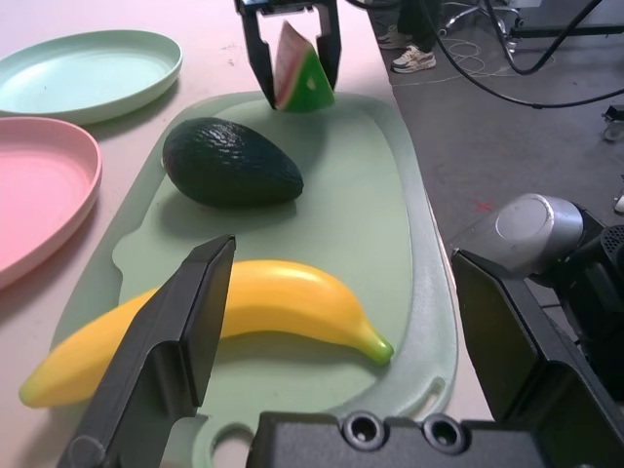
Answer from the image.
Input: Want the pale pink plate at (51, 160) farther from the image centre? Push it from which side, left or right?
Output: Right.
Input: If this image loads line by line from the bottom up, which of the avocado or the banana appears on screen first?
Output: The banana.
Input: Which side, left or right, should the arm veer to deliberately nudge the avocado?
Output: Left.
